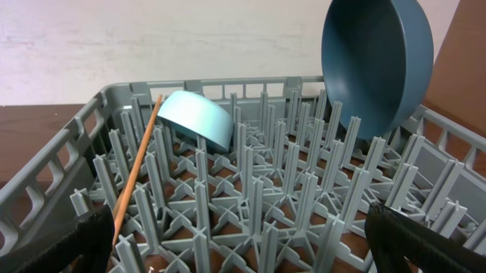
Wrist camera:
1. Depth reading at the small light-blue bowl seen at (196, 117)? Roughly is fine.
approx. 0.31 m
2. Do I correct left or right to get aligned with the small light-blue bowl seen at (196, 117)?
left
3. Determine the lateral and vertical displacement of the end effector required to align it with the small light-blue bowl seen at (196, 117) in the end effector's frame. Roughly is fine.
0.06 m to the left, 0.04 m down
